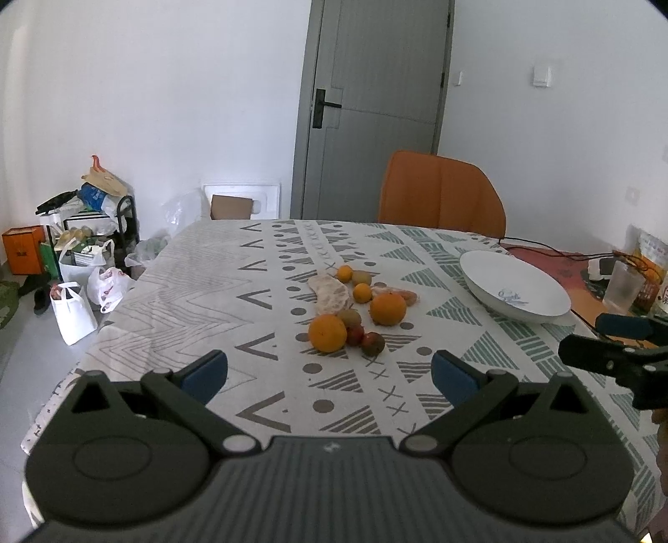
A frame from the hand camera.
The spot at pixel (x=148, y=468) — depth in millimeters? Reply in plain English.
From the lens, the spot at pixel (x=148, y=468) is about 45 millimeters away.
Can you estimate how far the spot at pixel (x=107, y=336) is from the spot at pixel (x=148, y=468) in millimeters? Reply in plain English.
distance from the spot at pixel (x=148, y=468) to the spot at pixel (x=107, y=336) is roughly 312 millimeters
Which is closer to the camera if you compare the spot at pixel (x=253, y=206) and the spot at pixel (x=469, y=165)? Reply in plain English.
Of the two, the spot at pixel (x=253, y=206) and the spot at pixel (x=469, y=165), the one nearest the camera is the spot at pixel (x=469, y=165).
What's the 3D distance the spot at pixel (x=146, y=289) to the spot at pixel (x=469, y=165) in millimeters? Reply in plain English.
distance from the spot at pixel (x=146, y=289) to the spot at pixel (x=469, y=165) is roughly 1018 millimeters
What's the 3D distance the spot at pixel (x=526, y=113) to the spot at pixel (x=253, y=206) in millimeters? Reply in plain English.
The vector from the spot at pixel (x=526, y=113) to the spot at pixel (x=253, y=206) has a length of 1534 millimeters.
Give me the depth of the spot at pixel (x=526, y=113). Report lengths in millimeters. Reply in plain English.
The distance from the camera to the spot at pixel (x=526, y=113) is 1007 millimeters.
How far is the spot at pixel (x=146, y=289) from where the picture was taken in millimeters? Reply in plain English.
From the lens, the spot at pixel (x=146, y=289) is about 366 millimeters away.
